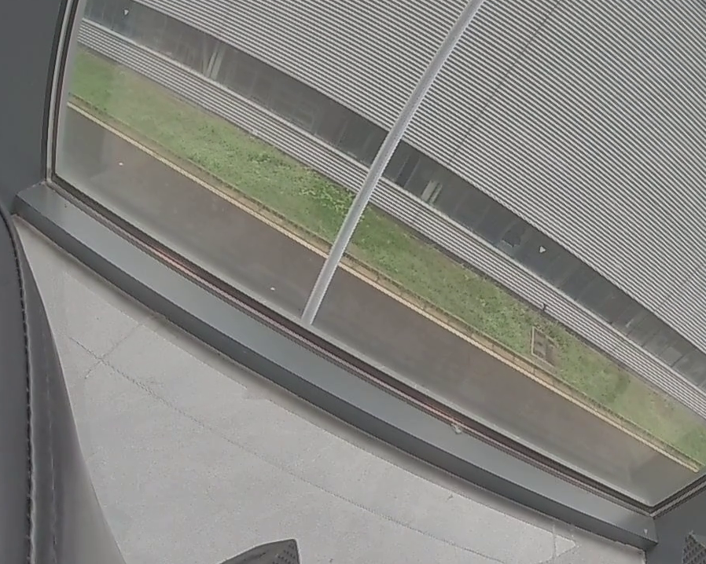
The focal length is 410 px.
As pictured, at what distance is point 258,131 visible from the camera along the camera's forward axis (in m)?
0.546

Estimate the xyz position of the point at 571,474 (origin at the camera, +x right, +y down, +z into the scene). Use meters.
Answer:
(0.398, 0.365, 0.633)

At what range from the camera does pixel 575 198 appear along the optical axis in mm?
437

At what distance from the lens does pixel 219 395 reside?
60.1cm

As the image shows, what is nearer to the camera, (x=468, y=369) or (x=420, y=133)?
(x=420, y=133)

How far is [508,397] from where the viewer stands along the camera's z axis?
2.000 feet

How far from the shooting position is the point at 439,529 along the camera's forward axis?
1.762 feet

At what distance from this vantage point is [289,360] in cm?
63.8

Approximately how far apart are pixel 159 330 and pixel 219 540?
33.4 cm

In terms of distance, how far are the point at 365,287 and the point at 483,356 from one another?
0.206 metres

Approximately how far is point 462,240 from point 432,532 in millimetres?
428

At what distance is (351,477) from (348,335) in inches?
8.65

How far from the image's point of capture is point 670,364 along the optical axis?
47.6 cm

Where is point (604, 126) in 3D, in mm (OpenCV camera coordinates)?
(267, -187, 388)

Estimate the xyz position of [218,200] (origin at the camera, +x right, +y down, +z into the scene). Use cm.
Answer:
(-19.9, -12.0, 61.9)

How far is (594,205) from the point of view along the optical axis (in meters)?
0.430

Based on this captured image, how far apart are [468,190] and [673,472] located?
67.2cm

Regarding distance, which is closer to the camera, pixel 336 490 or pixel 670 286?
pixel 670 286

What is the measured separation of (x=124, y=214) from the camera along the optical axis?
703mm

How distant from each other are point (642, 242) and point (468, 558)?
523 millimetres
